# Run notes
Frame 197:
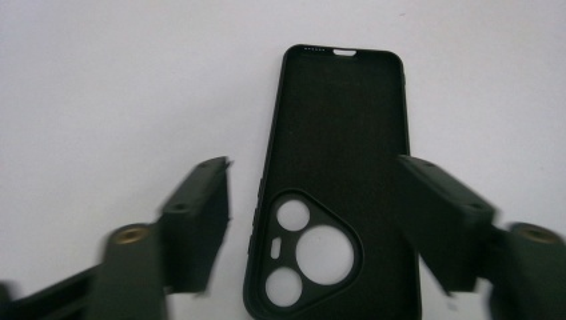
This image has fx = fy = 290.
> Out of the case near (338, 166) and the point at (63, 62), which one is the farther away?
In this photo, of the case near (338, 166) and the point at (63, 62), the more distant one is the point at (63, 62).
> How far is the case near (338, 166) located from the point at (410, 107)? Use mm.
The real-world distance between the case near (338, 166) and the point at (410, 107) is approximately 63 mm.
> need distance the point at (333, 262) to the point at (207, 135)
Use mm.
A straight line from the point at (333, 262) to the point at (207, 135) would be 102 mm long.
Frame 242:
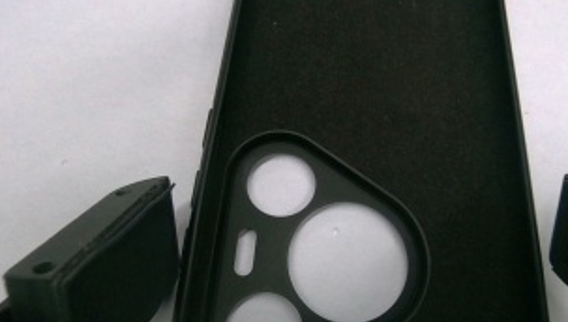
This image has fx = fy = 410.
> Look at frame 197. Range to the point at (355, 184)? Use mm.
The scene depth at the point at (355, 184) is 160 mm.
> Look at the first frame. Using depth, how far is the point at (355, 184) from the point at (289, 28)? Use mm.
The straight-line distance between the point at (355, 184) and the point at (289, 28) is 128 mm.
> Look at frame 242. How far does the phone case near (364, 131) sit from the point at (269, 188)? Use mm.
The distance separating the point at (269, 188) and the phone case near (364, 131) is roughly 30 mm.
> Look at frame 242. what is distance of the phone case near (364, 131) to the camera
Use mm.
From the lens, the phone case near (364, 131) is about 109 mm away.
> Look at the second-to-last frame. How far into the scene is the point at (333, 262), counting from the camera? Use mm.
The point at (333, 262) sits 144 mm from the camera.
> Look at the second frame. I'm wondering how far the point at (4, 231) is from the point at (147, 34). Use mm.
The distance of the point at (147, 34) from the point at (4, 231) is about 64 mm.
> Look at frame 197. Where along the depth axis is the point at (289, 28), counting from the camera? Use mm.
Seen from the camera, the point at (289, 28) lies at a depth of 213 mm.
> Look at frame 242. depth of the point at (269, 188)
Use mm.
Relative to the camera, the point at (269, 188) sits at a depth of 104 mm.
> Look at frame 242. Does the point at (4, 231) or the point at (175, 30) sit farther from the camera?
Depth comparison of the point at (4, 231) and the point at (175, 30): the farther is the point at (175, 30).
